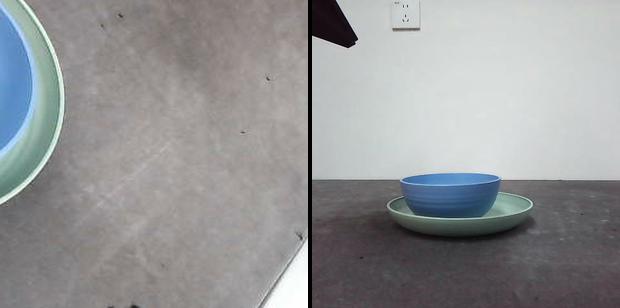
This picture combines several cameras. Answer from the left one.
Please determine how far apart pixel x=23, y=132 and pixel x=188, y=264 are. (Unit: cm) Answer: 16.8 centimetres
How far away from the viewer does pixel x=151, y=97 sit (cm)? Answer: 43.1 centimetres
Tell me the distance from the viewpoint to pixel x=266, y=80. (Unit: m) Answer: 0.523 metres
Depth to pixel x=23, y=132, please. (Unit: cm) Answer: 29.2 centimetres
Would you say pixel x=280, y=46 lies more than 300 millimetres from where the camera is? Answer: yes
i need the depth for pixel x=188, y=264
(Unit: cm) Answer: 38.3 centimetres
